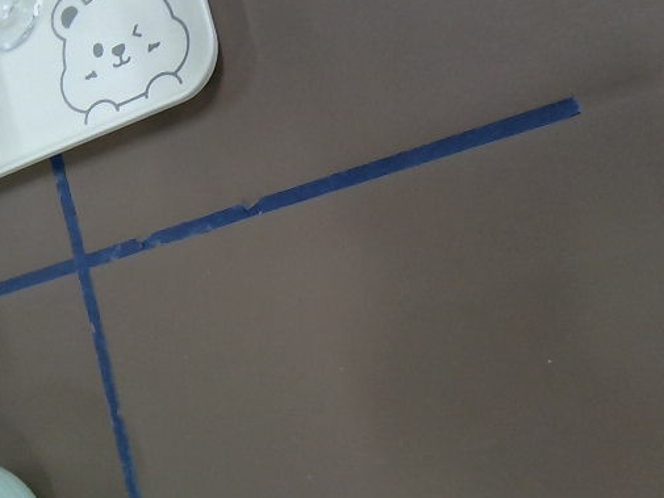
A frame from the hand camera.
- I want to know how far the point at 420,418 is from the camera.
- About 34.7 centimeters from the camera.
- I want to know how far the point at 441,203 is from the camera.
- About 33.8 centimeters from the camera.
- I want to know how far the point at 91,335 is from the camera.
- About 41.5 centimeters from the camera.
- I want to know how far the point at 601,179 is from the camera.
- About 31.2 centimeters from the camera.
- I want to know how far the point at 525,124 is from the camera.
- About 32.2 centimeters from the camera.
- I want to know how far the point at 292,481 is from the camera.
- About 37.3 centimeters from the camera.
